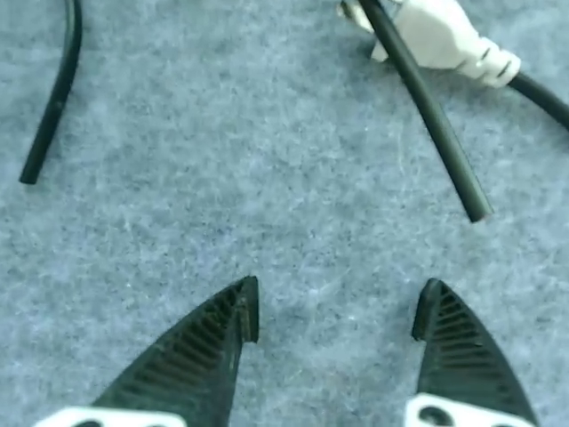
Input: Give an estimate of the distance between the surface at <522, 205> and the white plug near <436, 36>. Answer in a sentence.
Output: The actual distance between the surface at <522, 205> and the white plug near <436, 36> is close to 55 mm.
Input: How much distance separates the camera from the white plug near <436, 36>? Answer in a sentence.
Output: From where the picture was taken, the white plug near <436, 36> is about 106 mm away.
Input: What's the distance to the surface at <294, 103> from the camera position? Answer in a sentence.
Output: From where the picture was taken, the surface at <294, 103> is about 122 mm away.
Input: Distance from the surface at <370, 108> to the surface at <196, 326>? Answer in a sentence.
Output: The actual distance between the surface at <196, 326> and the surface at <370, 108> is close to 79 mm.
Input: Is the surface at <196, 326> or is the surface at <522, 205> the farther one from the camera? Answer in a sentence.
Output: Between the surface at <196, 326> and the surface at <522, 205>, the more distant from the lens is the surface at <522, 205>.
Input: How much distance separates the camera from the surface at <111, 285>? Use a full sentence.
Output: The distance between the camera and the surface at <111, 285> comes out to 126 mm.
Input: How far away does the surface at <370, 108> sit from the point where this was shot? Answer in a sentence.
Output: The z-distance from the camera to the surface at <370, 108> is 121 mm.
